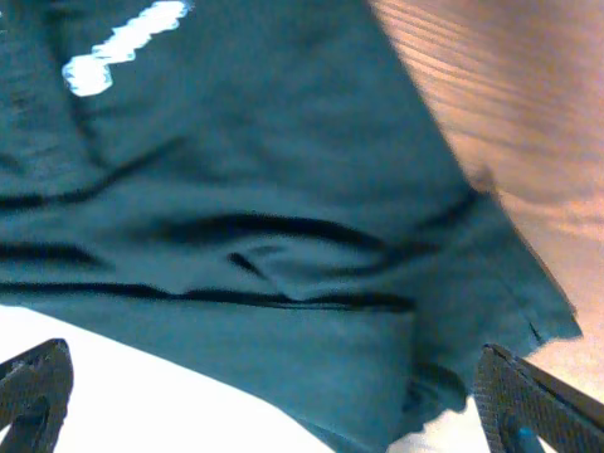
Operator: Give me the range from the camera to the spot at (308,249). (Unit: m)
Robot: approx. 0.298 metres
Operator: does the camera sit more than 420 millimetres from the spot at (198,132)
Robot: no
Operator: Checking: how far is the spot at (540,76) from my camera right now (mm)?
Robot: approx. 298 millimetres
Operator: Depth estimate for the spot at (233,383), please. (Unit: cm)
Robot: approx. 32.0 centimetres
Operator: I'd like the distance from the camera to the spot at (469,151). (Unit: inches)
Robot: approx. 12.1 inches
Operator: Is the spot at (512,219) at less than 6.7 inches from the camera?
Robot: no
